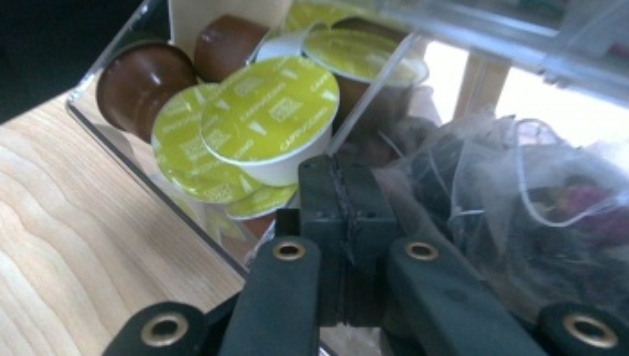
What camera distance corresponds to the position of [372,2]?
11.5 centimetres

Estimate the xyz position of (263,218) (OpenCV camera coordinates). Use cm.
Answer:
(-1.8, 1.4, 14.0)

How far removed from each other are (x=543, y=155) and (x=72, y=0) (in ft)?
3.392

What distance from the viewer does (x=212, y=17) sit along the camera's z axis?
0.202 metres

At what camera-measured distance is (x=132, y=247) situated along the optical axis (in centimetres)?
21.5

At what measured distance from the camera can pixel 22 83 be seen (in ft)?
2.784

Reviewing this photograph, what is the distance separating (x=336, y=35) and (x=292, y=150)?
0.071m

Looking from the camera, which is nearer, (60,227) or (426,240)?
(426,240)

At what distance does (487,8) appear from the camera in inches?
3.92

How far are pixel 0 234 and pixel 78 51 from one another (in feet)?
2.760

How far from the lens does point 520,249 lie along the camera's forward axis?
0.093 metres

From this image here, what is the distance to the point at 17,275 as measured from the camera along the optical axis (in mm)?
205

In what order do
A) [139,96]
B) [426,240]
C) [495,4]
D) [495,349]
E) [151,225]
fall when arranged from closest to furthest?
[495,349] < [426,240] < [495,4] < [139,96] < [151,225]

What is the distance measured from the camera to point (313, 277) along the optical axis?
65 mm

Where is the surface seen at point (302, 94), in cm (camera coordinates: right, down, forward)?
(-0.4, -3.0, 14.1)

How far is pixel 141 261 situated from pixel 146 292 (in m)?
0.019

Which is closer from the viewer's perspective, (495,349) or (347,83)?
(495,349)

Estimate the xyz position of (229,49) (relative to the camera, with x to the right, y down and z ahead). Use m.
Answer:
(-0.042, -0.064, 0.189)

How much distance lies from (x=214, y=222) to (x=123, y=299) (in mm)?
98

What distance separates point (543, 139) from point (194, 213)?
4.24 inches

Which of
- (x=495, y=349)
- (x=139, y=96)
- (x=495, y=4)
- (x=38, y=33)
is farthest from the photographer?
(x=38, y=33)

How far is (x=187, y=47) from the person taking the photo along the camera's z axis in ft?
0.667

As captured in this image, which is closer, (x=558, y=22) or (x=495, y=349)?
(x=495, y=349)
